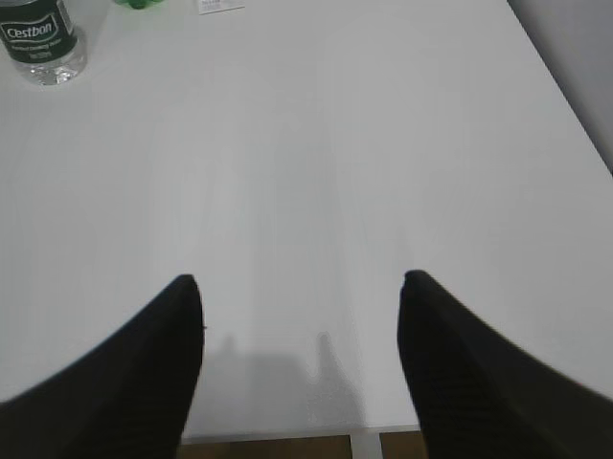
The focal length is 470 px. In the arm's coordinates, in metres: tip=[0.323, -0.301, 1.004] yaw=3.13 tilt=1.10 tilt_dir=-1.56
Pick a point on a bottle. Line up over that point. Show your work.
Bottle: pixel (45, 48)
Spot straight below the gripper: (312, 452)
Gap right in the picture ~ -0.197 m
Gap up in the picture ~ 0.277 m
Picture right, in the arm's axes = (cos(yaw), sin(yaw)) = (cos(3.13), sin(3.13)) = (-1.000, 0.012)
Picture up, in the arm's axes = (-sin(yaw), cos(yaw)) = (-0.012, -1.000)
Move = gap right * picture right + gap up * picture up = -0.197 * (-1.000, 0.012) + 0.277 * (-0.012, -1.000) = (0.194, -0.279) m
New position = tip + move = (0.323, -0.301) + (0.194, -0.279) = (0.517, -0.580) m
Length of the move = sqrt(0.194**2 + (-0.279)**2) = 0.340 m
Lined up already (within 0.02 m)? 0.340 >= 0.02, so no
